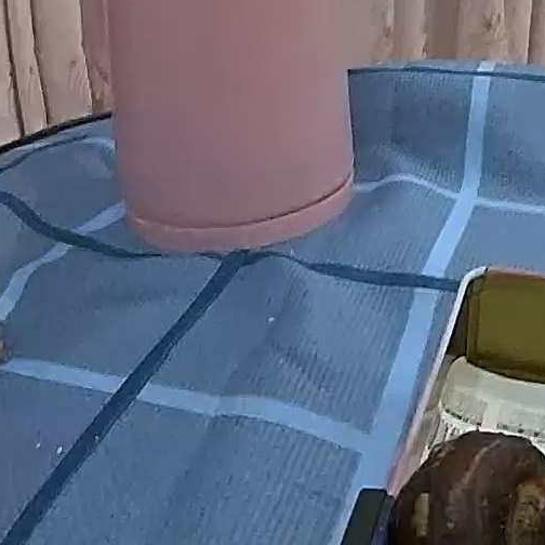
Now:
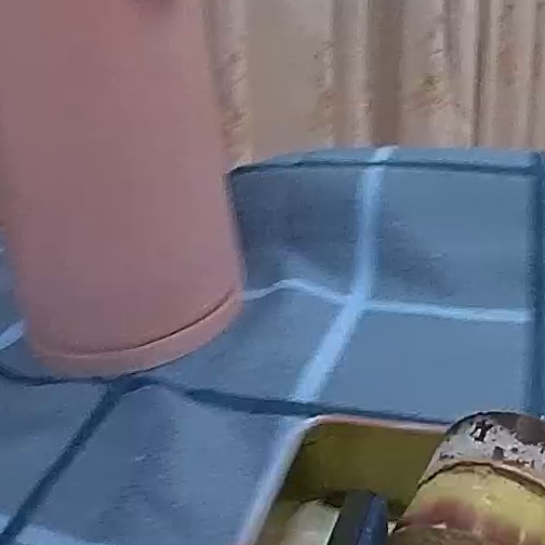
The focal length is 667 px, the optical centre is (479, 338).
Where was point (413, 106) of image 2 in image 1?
[470, 47]
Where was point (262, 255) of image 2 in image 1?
[369, 153]
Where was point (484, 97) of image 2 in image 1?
[538, 46]
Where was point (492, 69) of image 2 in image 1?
out of view
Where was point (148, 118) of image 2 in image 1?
out of view
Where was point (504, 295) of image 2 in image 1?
out of view
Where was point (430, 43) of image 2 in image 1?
out of view
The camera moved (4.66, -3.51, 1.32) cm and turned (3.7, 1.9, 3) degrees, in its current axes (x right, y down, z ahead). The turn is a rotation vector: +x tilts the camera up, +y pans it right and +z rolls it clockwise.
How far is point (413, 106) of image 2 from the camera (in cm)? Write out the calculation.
Match in image 1: (470, 47)
Lens distortion: too large to triangulate
Depth by eye ≈ 138.3 cm
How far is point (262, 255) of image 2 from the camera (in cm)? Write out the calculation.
Match in image 1: (369, 153)
Lens distortion: too large to triangulate
Depth by eye ≈ 40.3 cm
